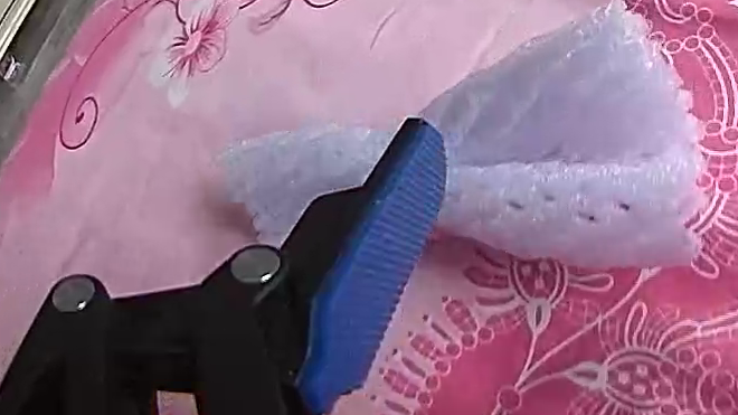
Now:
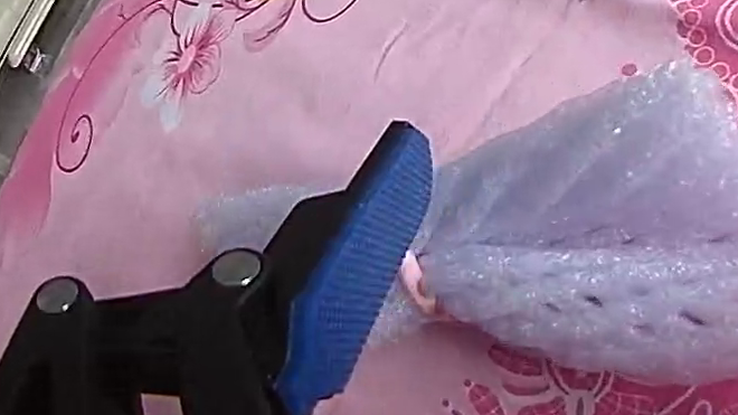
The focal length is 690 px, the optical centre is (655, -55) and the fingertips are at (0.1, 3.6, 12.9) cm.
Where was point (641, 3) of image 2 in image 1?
out of view
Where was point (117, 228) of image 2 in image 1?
[125, 195]
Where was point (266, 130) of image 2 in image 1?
[270, 101]
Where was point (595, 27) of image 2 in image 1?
[556, 3]
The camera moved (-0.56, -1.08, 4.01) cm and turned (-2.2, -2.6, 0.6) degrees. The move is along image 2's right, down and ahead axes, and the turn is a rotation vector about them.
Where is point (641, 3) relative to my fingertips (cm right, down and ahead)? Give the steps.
Same point in image 1: out of view, so can't triangulate
Depth by eye ≈ 18.6 cm
Right of the camera = (x − centre x) × depth ÷ focal length = (641 − 655) × 18.6 ÷ 690 = -0.4 cm
Down from the camera = (y − centre y) × depth ÷ focal length = (3 − (-55)) × 18.6 ÷ 690 = 1.6 cm
From the fingertips = (right, down, depth) − fingertips = (-0.4, 1.6, 18.6) − (0.1, 3.6, 12.9) = (-0.5, -2.0, 5.7) cm
If I closed now, would that point be between the fingertips? no
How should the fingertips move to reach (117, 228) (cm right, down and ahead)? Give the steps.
Same point in image 1: (125, 195)
Lens distortion: too large to triangulate
Depth by eye ≈ 20.0 cm
Right of the camera ≈ -22.2 cm
Down from the camera ≈ 11.7 cm
From the fingertips = (right, down, depth) − fingertips = (-22.2, 11.7, 20.0) − (0.1, 3.6, 12.9) = (-22.3, 8.1, 7.1) cm
If I closed now, would that point be between the fingertips? no
